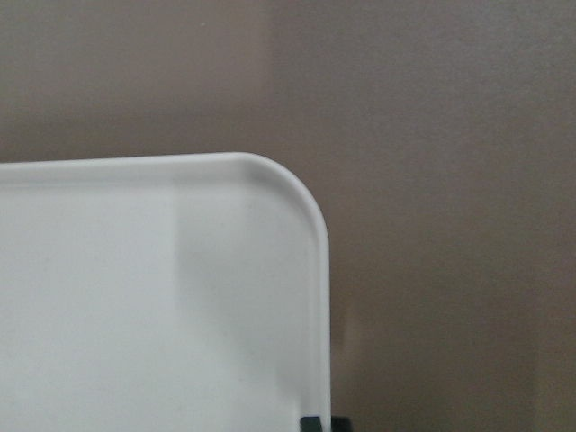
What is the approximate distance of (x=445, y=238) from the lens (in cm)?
18.5

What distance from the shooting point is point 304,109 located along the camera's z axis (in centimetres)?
20.5

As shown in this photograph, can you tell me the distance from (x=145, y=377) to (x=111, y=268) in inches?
2.17

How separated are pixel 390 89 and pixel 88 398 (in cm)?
20.5

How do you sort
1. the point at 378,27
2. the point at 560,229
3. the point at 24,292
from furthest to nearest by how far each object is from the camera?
1. the point at 24,292
2. the point at 378,27
3. the point at 560,229

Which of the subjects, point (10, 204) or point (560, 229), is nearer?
point (560, 229)

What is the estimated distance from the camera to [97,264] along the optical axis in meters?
0.208

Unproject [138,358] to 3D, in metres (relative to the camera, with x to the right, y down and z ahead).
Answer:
(-0.072, 0.069, 0.198)

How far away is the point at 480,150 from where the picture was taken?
0.180 meters

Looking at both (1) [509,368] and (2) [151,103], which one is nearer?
(1) [509,368]

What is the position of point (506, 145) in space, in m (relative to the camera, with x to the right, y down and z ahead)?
(0.092, -0.029, 0.176)

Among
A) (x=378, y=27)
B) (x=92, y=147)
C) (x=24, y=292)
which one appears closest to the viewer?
(x=378, y=27)

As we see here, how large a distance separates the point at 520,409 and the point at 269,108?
0.585 feet

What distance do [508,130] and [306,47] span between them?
100 millimetres

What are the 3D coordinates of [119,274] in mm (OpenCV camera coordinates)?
(-84, 29, 205)

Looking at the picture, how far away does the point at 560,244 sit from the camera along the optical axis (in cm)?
17.1

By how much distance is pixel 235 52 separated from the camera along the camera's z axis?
216mm

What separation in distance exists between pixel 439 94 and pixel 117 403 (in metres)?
0.207

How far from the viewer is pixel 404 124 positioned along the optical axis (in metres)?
0.190

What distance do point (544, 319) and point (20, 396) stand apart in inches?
9.81

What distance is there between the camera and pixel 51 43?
0.257 m

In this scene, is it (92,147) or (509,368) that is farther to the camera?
(92,147)

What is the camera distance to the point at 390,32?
0.191m
